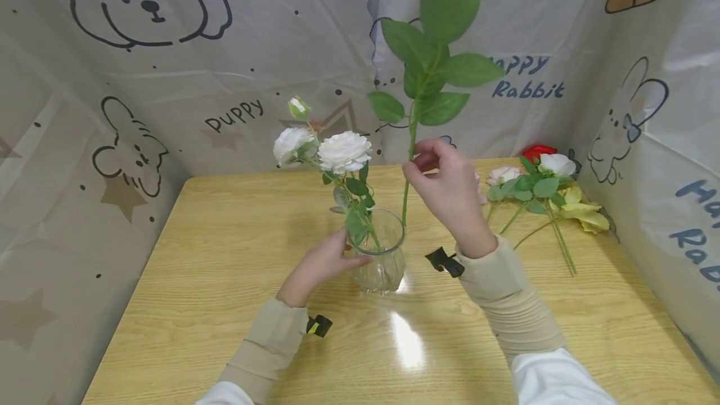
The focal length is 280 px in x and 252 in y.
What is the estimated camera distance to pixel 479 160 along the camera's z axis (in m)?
0.76

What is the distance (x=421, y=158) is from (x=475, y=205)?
82 millimetres

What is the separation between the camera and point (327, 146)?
36.9 centimetres

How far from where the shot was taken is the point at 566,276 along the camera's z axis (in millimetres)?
550

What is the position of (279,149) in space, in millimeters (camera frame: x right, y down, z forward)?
(-125, -85, 401)

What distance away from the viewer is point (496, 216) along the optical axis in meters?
0.64

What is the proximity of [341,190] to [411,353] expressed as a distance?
32.8cm

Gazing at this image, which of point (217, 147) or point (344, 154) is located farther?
point (217, 147)

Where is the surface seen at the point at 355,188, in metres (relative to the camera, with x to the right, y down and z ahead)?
(-0.017, -0.024, 0.419)

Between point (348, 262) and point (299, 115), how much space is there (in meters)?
0.24

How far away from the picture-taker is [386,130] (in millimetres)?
665

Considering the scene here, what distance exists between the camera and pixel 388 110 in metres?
0.29

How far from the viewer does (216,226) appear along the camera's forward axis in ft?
2.13

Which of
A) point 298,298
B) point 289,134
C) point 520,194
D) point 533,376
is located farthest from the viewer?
point 520,194

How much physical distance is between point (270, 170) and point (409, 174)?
0.54 meters

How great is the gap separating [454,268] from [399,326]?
0.807 feet

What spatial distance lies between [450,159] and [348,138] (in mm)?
146

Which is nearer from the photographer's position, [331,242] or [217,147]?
[331,242]

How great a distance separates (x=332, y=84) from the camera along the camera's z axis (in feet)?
1.79

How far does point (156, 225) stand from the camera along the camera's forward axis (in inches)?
25.34

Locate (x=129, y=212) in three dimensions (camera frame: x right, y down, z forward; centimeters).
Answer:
(-49.1, 2.1, 57.9)

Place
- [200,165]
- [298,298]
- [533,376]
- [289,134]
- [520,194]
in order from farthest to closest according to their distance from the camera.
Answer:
[200,165]
[520,194]
[289,134]
[298,298]
[533,376]

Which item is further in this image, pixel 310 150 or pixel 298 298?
pixel 310 150
